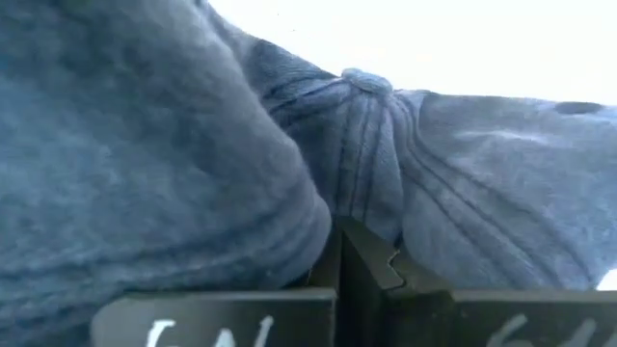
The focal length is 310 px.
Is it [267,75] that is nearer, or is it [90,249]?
[90,249]

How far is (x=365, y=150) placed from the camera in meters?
0.120

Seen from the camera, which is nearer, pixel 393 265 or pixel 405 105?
pixel 393 265

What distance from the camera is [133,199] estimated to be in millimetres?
64

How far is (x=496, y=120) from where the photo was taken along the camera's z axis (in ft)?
0.414

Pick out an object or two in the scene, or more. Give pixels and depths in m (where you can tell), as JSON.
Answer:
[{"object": "top button", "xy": [366, 82], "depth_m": 0.123}, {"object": "hat", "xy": [145, 145]}]

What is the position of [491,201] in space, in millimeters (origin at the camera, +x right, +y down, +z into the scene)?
(66, 9, 113)

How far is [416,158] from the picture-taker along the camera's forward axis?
0.126 m

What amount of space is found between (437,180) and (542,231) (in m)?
0.039

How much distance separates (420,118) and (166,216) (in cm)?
10.4

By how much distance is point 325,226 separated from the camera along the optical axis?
0.275 ft

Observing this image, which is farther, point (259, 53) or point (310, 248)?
point (259, 53)

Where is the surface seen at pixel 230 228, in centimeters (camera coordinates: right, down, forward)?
(-1.8, 1.1, 6.8)

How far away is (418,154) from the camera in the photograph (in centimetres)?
12.6

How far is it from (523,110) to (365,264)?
0.341ft

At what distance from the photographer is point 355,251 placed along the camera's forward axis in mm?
78

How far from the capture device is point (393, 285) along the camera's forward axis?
0.060 metres

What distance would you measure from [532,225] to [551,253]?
0.011 metres
